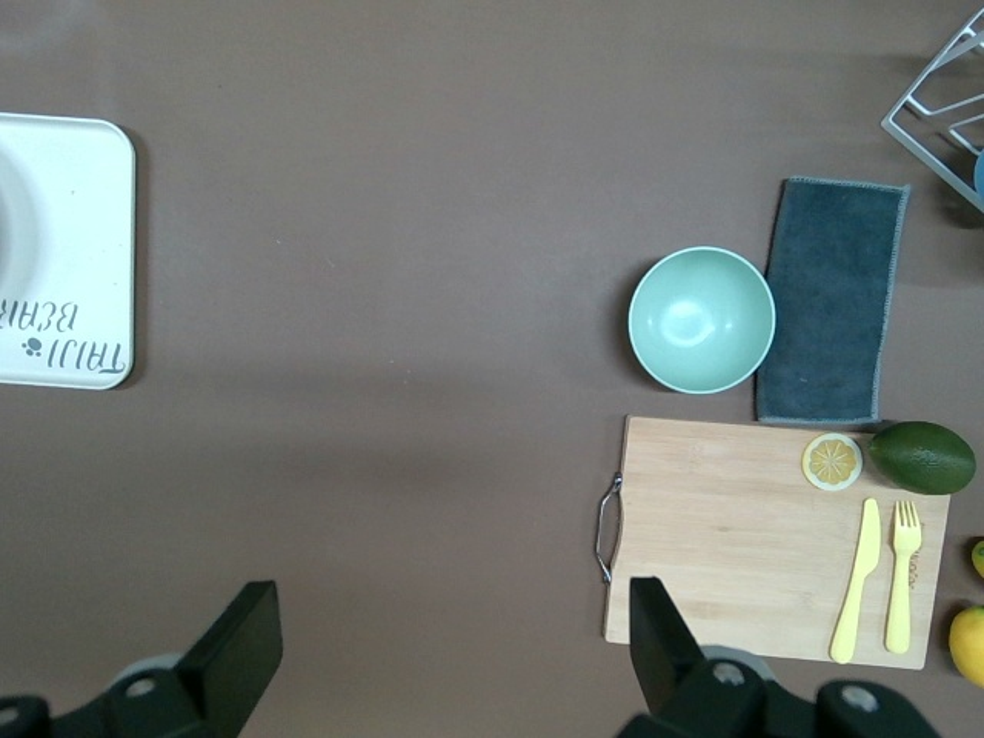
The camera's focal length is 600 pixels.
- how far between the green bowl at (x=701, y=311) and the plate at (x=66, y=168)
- Approx. 25.1 in
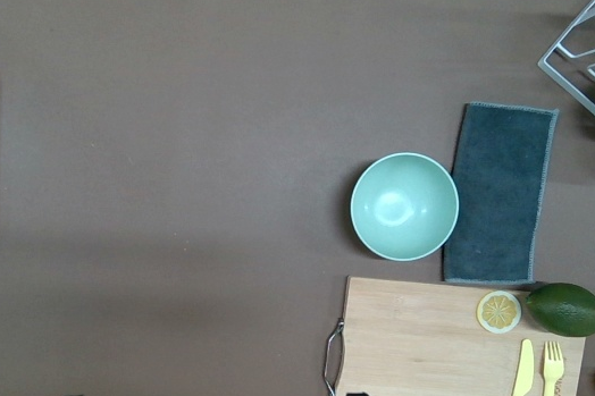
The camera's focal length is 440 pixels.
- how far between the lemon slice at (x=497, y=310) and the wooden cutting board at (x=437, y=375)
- Approx. 4.7 in
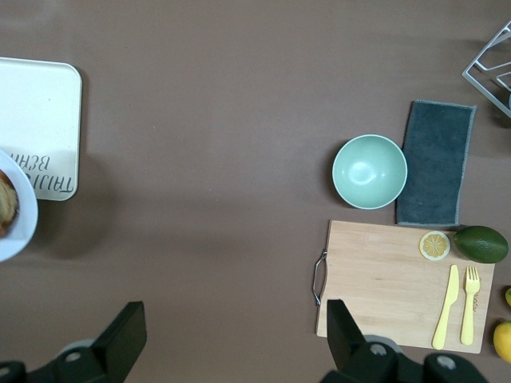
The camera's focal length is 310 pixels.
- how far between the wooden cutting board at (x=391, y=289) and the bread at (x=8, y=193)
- Approx. 26.7 in
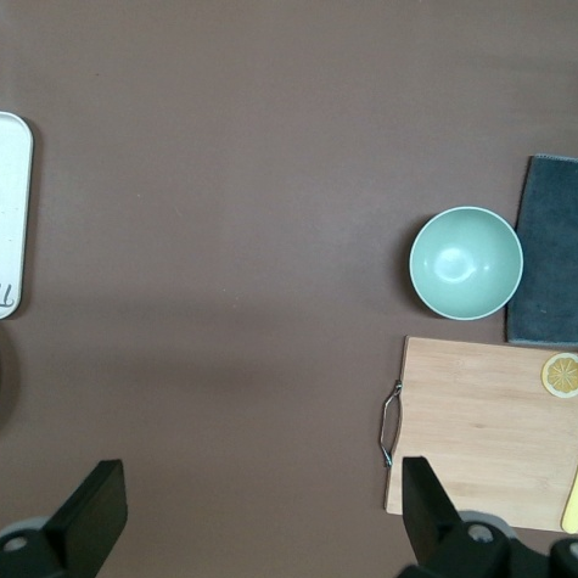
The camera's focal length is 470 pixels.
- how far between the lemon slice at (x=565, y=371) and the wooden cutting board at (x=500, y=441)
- Approx. 4.7 in
